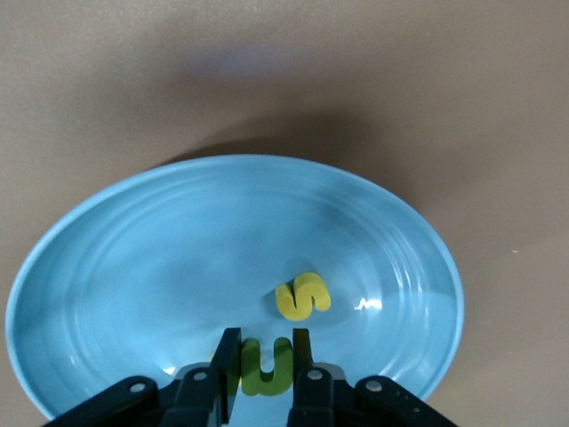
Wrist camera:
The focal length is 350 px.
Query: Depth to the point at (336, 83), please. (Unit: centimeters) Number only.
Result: 12.7
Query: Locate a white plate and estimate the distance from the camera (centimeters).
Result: White plate not found.
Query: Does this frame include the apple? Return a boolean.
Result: False
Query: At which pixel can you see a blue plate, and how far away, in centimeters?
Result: (160, 258), 15.0 cm
